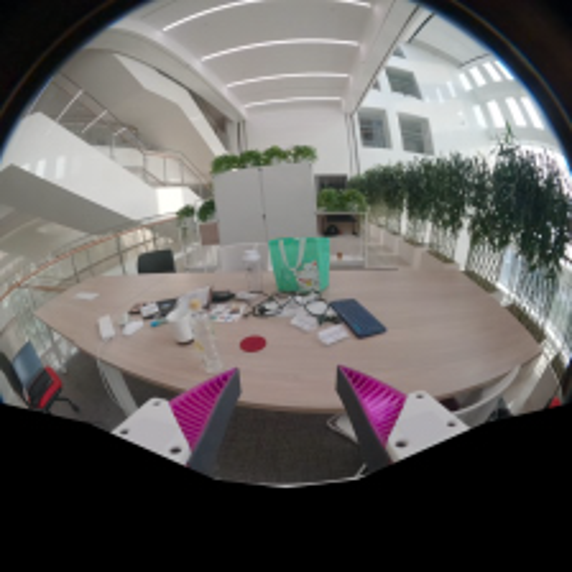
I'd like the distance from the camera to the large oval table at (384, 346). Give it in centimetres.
64.0 cm

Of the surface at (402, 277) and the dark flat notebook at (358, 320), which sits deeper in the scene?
the surface at (402, 277)

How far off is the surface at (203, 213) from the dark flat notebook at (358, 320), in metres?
3.648 m

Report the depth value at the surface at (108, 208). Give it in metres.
3.029 m

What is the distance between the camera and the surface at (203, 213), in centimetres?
365.2 cm

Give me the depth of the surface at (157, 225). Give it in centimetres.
507.6 cm

